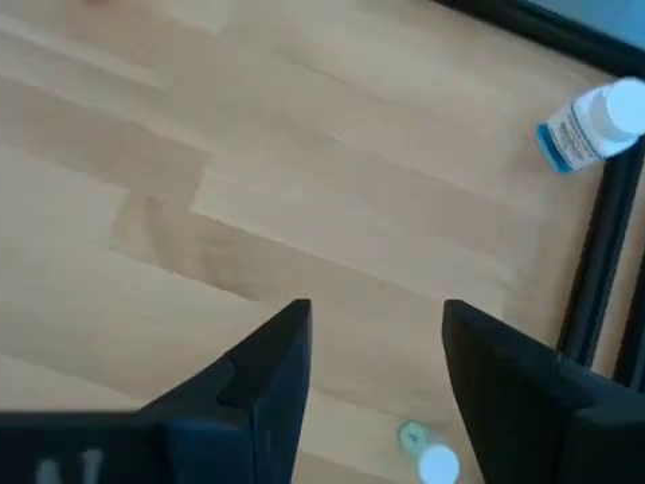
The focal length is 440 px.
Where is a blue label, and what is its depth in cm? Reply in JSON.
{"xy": [554, 148], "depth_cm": 35.7}
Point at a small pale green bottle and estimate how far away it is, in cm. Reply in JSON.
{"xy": [425, 459], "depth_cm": 27.7}
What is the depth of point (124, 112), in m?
0.34
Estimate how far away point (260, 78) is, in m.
0.35
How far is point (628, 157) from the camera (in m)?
0.37
